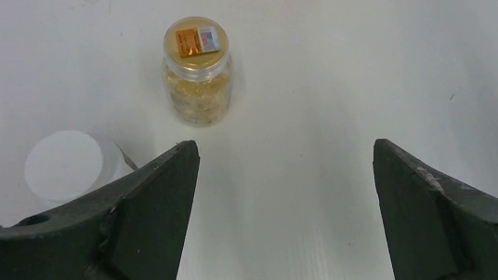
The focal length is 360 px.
Which way, and how far, should the hand shift sideways to be centered on the white round cap at pixel 64,164? Answer in cm. Round it. Return JSON. Use signs: + is right. Answer: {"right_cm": -12}
would 4 centimetres of forward travel leave the gripper short of the white round cap at pixel 64,164
Return JSON. Answer: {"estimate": false}
